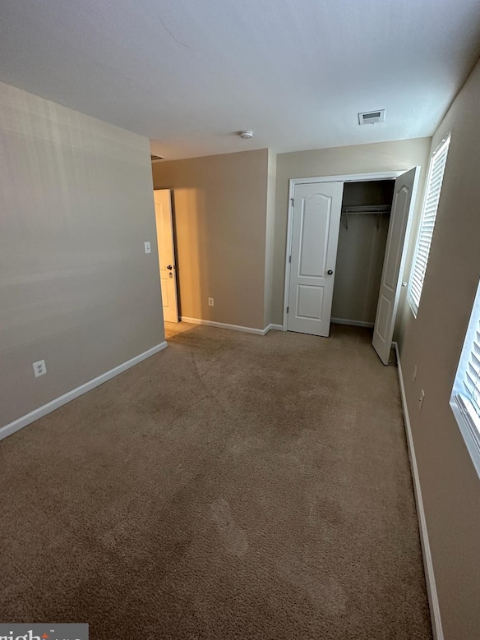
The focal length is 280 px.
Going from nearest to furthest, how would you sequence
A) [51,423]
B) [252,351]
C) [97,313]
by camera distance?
[51,423]
[97,313]
[252,351]

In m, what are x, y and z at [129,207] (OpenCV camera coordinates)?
(-1.15, -1.18, 2.82)

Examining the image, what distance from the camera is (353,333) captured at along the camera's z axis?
4132mm

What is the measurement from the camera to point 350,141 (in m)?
3.09

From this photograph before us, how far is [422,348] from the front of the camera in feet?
6.65

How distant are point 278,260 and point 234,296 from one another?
824 mm

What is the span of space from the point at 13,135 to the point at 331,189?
3201 millimetres

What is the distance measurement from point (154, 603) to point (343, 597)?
2.61ft

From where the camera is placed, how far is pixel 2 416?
82.2 inches

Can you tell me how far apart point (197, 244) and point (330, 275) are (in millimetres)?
1978

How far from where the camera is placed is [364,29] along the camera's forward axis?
1.33 metres

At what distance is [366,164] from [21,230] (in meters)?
3.56

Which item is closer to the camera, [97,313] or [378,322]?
[97,313]

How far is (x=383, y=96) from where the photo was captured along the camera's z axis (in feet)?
6.52

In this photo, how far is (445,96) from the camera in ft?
6.56

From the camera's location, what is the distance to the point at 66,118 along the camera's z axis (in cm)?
218

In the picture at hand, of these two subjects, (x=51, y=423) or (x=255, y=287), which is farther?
(x=255, y=287)

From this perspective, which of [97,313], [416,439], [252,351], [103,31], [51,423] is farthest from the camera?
[252,351]

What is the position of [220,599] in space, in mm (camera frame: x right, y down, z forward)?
(-82, 1171, 1207)

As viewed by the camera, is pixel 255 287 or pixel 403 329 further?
pixel 255 287

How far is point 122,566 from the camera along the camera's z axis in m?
1.32

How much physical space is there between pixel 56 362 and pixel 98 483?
1163 millimetres

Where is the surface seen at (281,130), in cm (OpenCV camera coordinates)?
(42, -192, 272)
